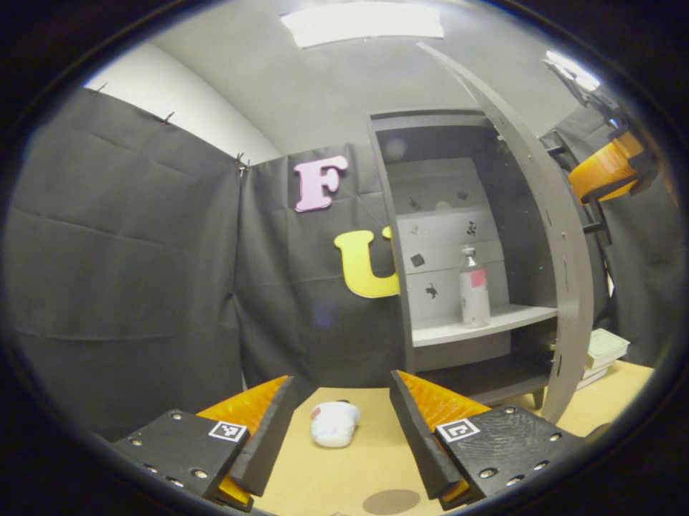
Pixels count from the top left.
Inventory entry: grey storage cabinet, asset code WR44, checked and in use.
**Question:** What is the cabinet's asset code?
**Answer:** The cabinet's asset code is WR44.

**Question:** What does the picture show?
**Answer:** A robot gripper points at a wooden-coloured table with a white object on it, in front of an open grey cabinet and dark curtains with a pink F and a yellow U.

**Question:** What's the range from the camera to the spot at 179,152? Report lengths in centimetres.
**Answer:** 81.8 cm.

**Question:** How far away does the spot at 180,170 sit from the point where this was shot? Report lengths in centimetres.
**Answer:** 83.3 cm.

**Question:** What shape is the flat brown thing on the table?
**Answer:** It is round, looking like an oval from this angle.

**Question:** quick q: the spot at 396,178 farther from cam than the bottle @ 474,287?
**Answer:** Yes.

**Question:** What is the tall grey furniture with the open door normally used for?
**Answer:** It is normally used for storing things on its shelves.

